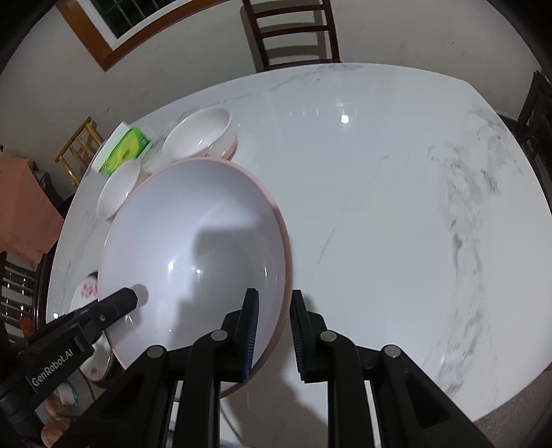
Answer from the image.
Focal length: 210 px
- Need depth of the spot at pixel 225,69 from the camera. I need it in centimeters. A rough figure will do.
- 81 cm
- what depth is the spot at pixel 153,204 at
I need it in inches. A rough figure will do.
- 6 in
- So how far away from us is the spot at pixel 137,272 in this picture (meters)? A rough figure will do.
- 0.15 m
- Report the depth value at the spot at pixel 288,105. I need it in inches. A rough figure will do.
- 13 in
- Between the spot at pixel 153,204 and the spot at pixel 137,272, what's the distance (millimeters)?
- 59 mm
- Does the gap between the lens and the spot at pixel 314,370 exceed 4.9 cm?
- yes
